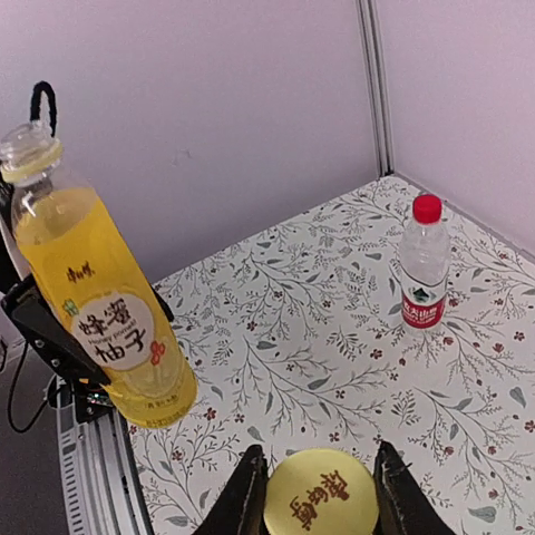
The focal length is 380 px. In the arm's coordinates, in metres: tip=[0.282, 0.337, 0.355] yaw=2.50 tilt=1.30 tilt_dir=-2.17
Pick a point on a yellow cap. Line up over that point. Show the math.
Yellow cap: at (320, 489)
Spot straight below the gripper: (320, 459)
Error right in the picture ≈ 0.001 m
Error up in the picture ≈ -0.011 m
Picture right, in the arm's axes = (cos(yaw), sin(yaw)) = (cos(2.50), sin(2.50)) = (-0.801, 0.598)
Picture up, in the arm's axes = (-sin(yaw), cos(yaw)) = (-0.598, -0.801)
Move = error right × picture right + error up × picture up = 0.001 × (-0.801, 0.598) + (-0.011) × (-0.598, -0.801) = (0.006, 0.009) m
New position = tip + move = (0.282, 0.337) + (0.006, 0.009) = (0.288, 0.346) m
Distance to move = √(0.006² + 0.009²) = 0.011 m
Lined up before moving (within 0.02 m)? 0.011 < 0.02, so yes
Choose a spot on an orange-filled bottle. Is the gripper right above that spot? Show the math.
Orange-filled bottle: at (93, 283)
Spot straight below the gripper: (320, 459)
Error right in the picture ≈ -0.106 m
Error up in the picture ≈ 0.080 m
Picture right, in the arm's axes = (cos(yaw), sin(yaw)) = (cos(2.50), sin(2.50)) = (-0.801, 0.598)
Picture up, in the arm's axes = (-sin(yaw), cos(yaw)) = (-0.598, -0.801)
Move = error right × picture right + error up × picture up = -0.106 × (-0.801, 0.598) + 0.080 × (-0.598, -0.801) = (0.037, -0.127) m
New position = tip + move = (0.282, 0.337) + (0.037, -0.127) = (0.319, 0.210) m
Distance to move = √(0.037² + (-0.127)²) = 0.132 m
Lined up (within 0.02 m)? 0.132 ≥ 0.02, so no
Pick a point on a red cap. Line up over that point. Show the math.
Red cap: at (427, 205)
Spot straight below the gripper: (320, 459)
Error right in the picture ≈ 0.099 m
Error up in the picture ≈ 0.296 m
Picture right, in the arm's axes = (cos(yaw), sin(yaw)) = (cos(2.50), sin(2.50)) = (-0.801, 0.598)
Picture up, in the arm's axes = (-sin(yaw), cos(yaw)) = (-0.598, -0.801)
Move = error right × picture right + error up × picture up = 0.099 × (-0.801, 0.598) + 0.296 × (-0.598, -0.801) = (-0.256, -0.178) m
New position = tip + move = (0.282, 0.337) + (-0.256, -0.178) = (0.026, 0.159) m
Distance to move = √((-0.256)² + (-0.178)²) = 0.312 m
Lined up before moving (within 0.02 m)? 0.312 ≥ 0.02, so no
